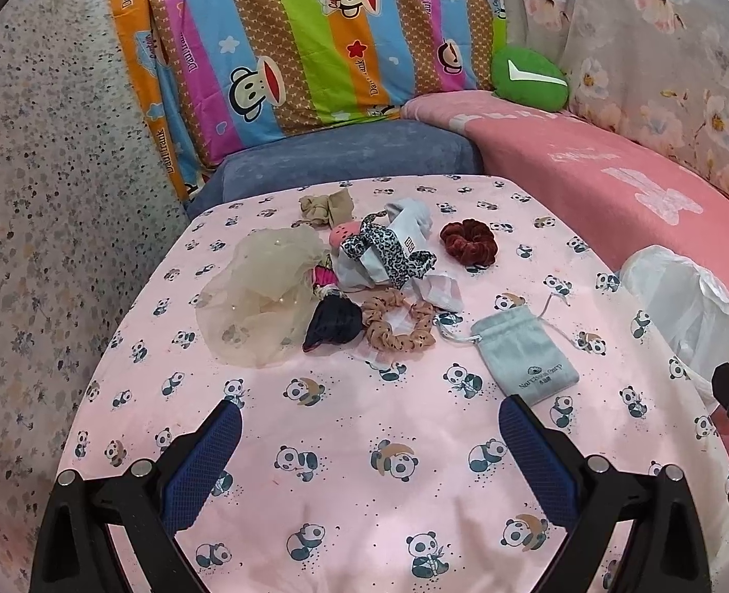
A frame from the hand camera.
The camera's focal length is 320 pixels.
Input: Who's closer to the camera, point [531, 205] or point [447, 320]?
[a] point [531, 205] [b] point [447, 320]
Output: b
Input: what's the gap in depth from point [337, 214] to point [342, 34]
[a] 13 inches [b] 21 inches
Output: a
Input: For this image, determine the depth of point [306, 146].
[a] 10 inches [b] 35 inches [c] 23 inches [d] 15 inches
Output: b
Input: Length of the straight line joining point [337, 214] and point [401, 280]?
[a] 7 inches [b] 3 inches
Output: a
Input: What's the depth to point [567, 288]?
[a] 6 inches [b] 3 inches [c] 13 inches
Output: c
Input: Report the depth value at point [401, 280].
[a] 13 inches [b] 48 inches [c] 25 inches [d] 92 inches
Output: a
